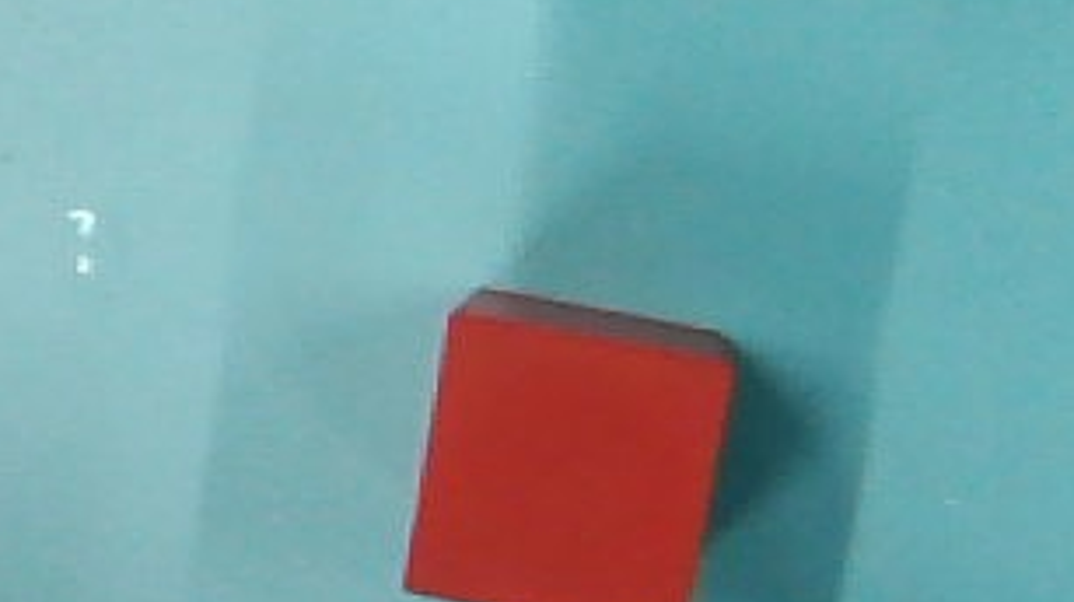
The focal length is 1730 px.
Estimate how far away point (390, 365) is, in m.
0.24
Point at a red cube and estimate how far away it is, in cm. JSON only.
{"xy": [575, 418], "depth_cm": 20.5}
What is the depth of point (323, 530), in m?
0.25
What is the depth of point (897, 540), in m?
0.24
